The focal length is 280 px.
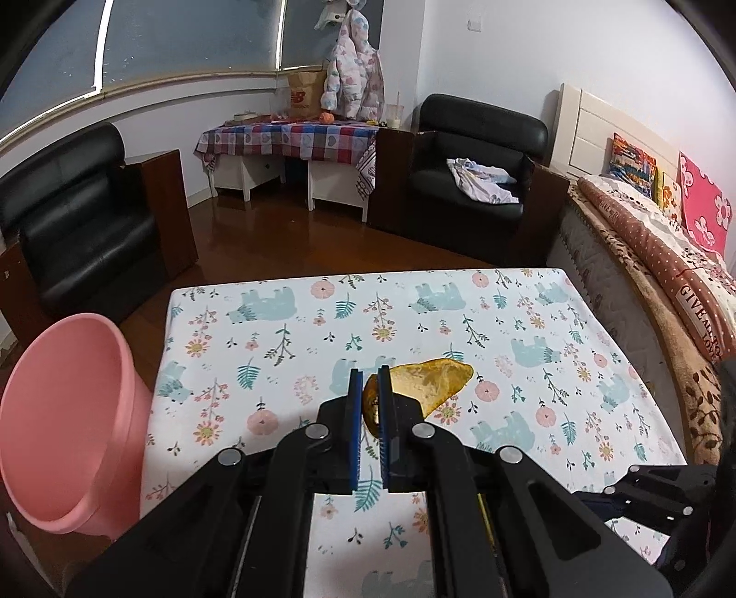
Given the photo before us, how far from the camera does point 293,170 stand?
1.975 meters

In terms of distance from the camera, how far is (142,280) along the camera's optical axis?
0.847 metres

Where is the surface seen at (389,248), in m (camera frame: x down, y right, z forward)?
(-0.262, 0.096, 1.360)

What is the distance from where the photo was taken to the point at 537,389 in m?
0.219

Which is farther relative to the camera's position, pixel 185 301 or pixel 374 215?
pixel 374 215

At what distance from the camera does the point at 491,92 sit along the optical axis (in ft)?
4.384

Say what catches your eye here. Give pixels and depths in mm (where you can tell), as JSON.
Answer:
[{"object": "yellow-brown fruit peel", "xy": [433, 382], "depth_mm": 140}, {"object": "checked side table", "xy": [295, 138], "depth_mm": 1326}, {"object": "floral tablecloth", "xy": [529, 322], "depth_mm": 286}, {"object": "bed", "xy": [653, 239]}, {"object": "pink plastic bin", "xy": [69, 414]}]

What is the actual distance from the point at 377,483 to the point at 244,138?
1855mm

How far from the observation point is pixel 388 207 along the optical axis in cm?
136.3

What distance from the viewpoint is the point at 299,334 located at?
0.248m

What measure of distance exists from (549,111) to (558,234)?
990mm

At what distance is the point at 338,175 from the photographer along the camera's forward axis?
56.62 inches

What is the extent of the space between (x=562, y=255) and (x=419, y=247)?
70.0cm

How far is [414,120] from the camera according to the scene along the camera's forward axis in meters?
1.573

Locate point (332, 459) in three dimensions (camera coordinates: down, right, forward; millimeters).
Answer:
(45, -11, 72)

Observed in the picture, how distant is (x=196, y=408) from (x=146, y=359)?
2.721 feet

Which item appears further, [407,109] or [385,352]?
[407,109]

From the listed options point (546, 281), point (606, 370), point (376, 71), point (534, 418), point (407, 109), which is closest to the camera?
point (534, 418)
